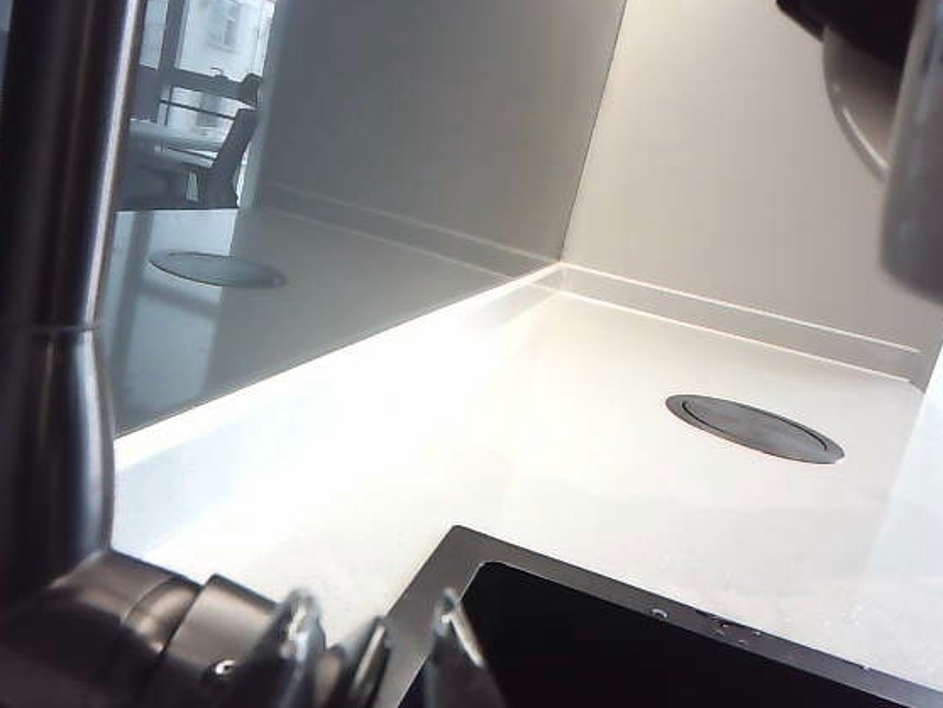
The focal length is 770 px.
the mug near (921, 97) alignment move from the gripper's centerline (mm; count left and up as positive):
-76, 53
the faucet pipe near (41, 283) lateral displacement relative to the gripper (mm; count left as positive):
74
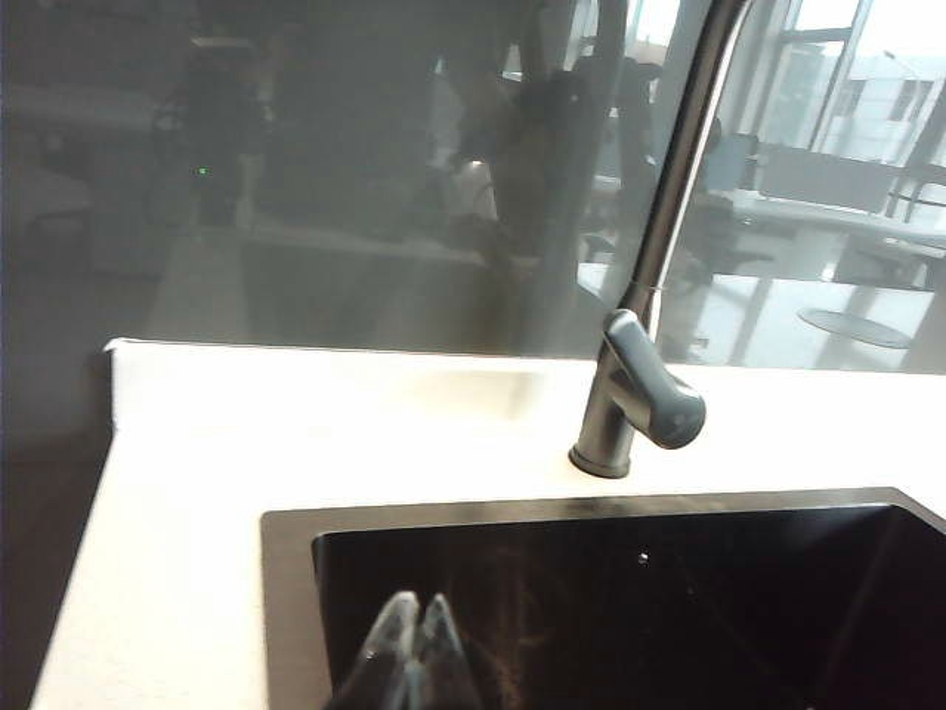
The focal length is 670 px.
the faucet near (639, 388) lateral displacement relative to the gripper (mm; use signs: + is left):
-98
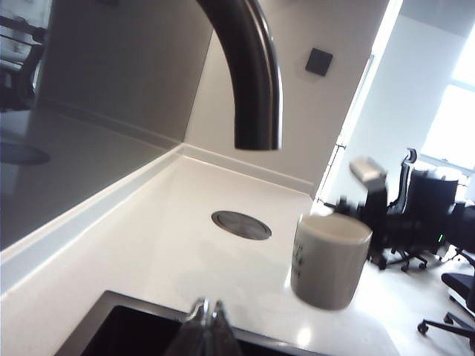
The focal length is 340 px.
the faucet spout near (252, 73) lateral displacement relative to the gripper (mm; use signs: + is left):
-12
